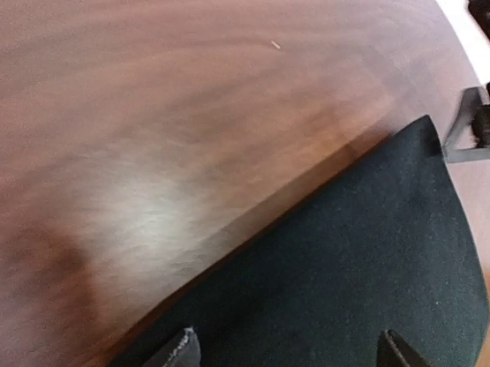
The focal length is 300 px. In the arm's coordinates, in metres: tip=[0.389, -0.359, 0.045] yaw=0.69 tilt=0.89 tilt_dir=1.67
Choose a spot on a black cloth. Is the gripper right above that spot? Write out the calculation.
Black cloth: at (374, 255)
Where the gripper would land: (249, 333)
Error right in the picture ~ 0.082 m
Error up in the picture ~ 0.037 m
Picture right, in the arm's axes = (cos(yaw), sin(yaw)) = (cos(0.69), sin(0.69)) = (0.771, 0.637)
Picture up, in the arm's axes = (-sin(yaw), cos(yaw)) = (-0.637, 0.771)
Move = error right * picture right + error up * picture up = 0.082 * (0.771, 0.637) + 0.037 * (-0.637, 0.771) = (0.040, 0.081) m
Target = tip + move = (0.389, -0.359) + (0.040, 0.081) = (0.429, -0.278) m
Length of the move = sqrt(0.040**2 + 0.081**2) = 0.090 m
Lined up (within 0.02 m)? 0.090 >= 0.02, so no
